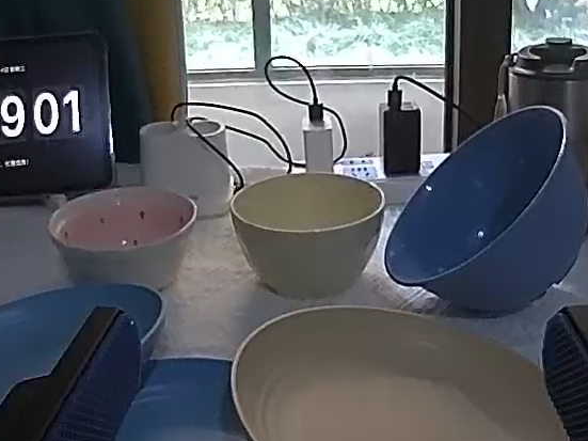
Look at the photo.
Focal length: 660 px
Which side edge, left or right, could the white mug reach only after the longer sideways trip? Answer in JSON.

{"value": "right"}

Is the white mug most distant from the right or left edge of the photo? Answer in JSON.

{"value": "right"}

